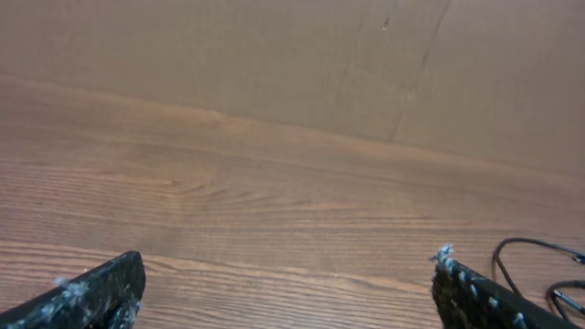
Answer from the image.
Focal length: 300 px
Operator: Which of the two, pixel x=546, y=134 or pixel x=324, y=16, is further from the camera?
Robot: Pixel x=546, y=134.
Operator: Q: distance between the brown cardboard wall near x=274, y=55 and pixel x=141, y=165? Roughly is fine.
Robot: 31cm.
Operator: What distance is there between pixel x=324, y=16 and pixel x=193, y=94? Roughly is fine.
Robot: 29cm.
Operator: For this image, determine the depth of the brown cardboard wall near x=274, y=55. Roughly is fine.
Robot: 56cm.
